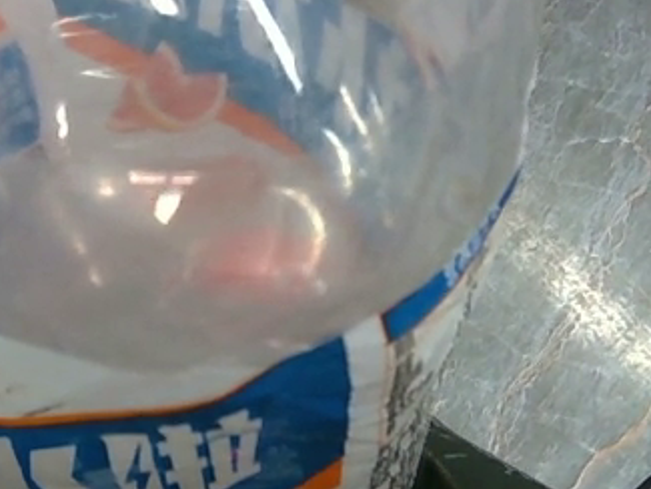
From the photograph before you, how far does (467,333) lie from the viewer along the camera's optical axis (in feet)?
1.045

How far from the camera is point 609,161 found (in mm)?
323

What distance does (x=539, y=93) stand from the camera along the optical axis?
32.5 cm

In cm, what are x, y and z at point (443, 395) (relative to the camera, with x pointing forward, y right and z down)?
(31.6, 4.6, 6.0)

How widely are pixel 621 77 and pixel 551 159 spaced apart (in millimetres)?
42

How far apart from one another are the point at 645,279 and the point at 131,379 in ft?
1.009

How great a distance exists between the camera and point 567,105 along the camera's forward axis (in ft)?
1.066

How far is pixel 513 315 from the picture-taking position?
0.318 m

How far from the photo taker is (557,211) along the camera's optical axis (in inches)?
12.66

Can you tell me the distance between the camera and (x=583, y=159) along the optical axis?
1.060 ft

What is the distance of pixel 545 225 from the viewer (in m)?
0.321

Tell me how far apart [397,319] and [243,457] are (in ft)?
0.042

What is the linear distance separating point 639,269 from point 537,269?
38 millimetres

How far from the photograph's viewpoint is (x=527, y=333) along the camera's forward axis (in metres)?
0.318

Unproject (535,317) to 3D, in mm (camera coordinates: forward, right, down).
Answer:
(318, 81, 29)

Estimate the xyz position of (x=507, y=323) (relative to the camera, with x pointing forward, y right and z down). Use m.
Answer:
(0.318, 0.071, 0.032)
